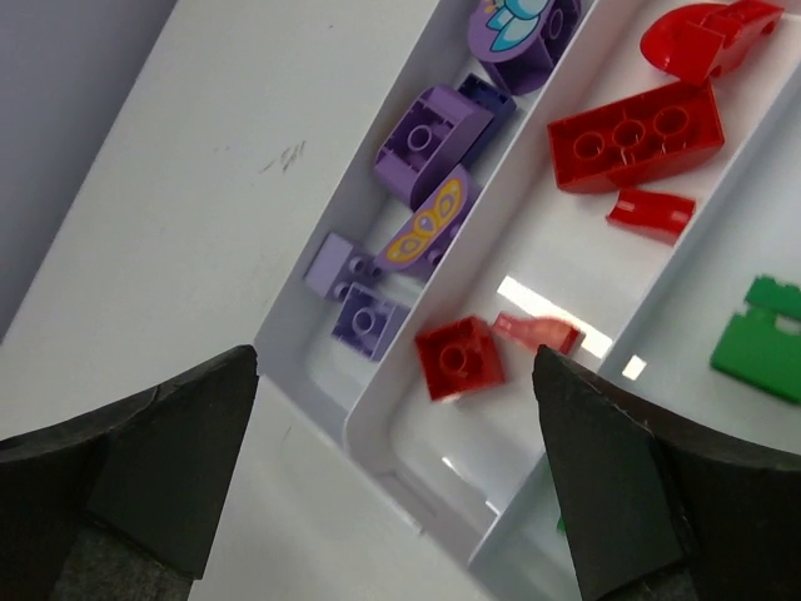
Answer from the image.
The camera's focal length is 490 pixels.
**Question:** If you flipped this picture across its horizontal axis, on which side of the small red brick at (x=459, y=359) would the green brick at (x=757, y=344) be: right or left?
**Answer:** right

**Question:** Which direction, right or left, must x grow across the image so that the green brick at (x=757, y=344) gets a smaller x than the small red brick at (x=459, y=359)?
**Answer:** left

